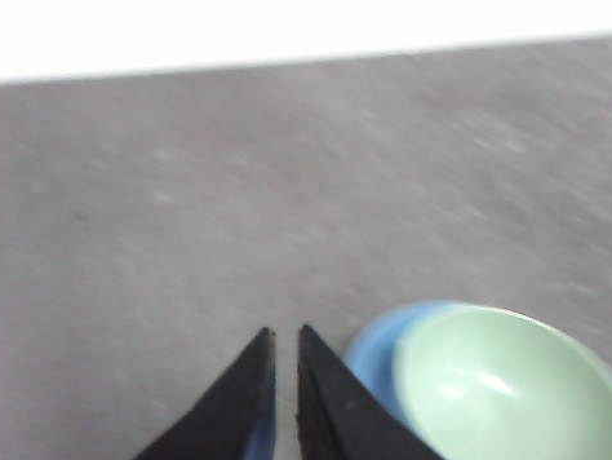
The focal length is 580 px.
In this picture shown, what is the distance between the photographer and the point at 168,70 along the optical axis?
75.6 centimetres

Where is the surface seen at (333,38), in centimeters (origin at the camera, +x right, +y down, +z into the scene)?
(4.0, -27.3, 82.6)

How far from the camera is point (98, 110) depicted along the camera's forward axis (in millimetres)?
666

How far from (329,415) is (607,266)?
535 mm

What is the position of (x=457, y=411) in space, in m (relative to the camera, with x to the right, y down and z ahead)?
(0.102, 0.122, 0.405)

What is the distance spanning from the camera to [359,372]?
0.408 m

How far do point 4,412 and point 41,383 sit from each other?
28 millimetres

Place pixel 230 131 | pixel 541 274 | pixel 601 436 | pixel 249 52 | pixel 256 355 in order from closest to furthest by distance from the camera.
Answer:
pixel 256 355
pixel 601 436
pixel 541 274
pixel 230 131
pixel 249 52

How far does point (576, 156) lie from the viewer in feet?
2.290

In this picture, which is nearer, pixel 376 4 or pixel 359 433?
pixel 359 433

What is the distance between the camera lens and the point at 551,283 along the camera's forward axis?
0.521 m

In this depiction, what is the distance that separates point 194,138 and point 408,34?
16.10 inches

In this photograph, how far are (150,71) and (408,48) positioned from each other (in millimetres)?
391

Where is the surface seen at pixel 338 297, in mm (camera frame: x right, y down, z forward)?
(27, 55, 481)

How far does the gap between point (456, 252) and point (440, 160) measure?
156 mm

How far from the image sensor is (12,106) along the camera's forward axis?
654 millimetres

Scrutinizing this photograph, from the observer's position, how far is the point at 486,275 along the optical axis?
1.709 ft

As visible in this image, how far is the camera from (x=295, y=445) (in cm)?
37.7

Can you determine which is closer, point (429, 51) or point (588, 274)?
point (588, 274)

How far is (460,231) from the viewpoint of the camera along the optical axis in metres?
0.565

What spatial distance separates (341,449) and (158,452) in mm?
24

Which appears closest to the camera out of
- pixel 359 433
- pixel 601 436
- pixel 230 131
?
pixel 359 433

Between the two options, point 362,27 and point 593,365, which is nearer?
point 593,365
